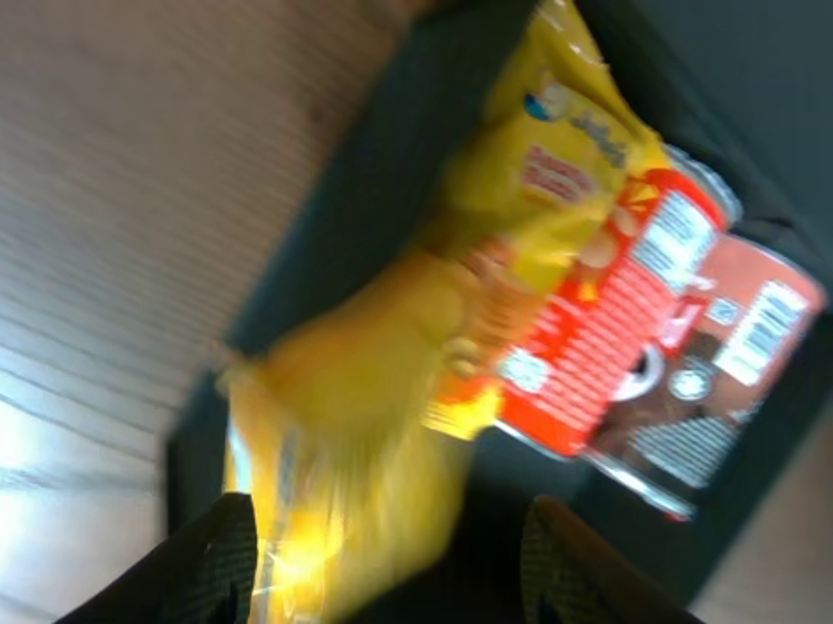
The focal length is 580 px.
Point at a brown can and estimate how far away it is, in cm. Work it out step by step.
Position in the image: (693, 390)
Edges: (633, 488), (779, 255)
Size in the image = √((779 − 633)² + (488 − 255)²) = 275 px
Physical size ≈ 9.8 cm
Distance = focal length × physical size / size in the image = 580 × 9.8 / 275 = 20.7 cm
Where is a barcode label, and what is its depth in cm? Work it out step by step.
Position in the image: (768, 321)
Edges: (732, 376), (790, 289)
Size in the image = √((790 − 732)² + (376 − 289)²) = 105 px
Physical size ≈ 3.7 cm
Distance = focal length × physical size / size in the image = 580 × 3.7 / 105 = 20.4 cm
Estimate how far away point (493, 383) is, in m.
0.17
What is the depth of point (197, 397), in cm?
21.4
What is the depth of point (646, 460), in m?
0.21
